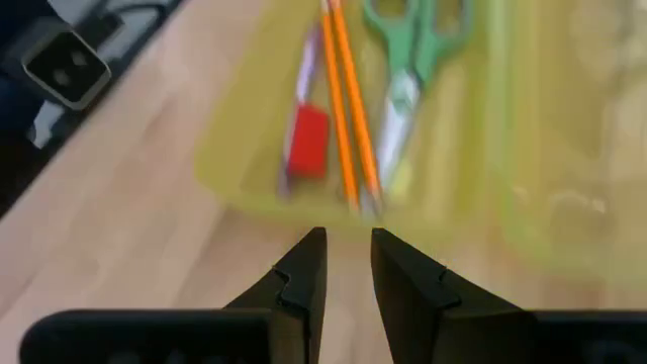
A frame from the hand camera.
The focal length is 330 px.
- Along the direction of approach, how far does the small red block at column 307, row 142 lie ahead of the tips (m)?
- 0.089 m
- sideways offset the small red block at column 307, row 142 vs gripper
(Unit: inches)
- left: 0.7 in
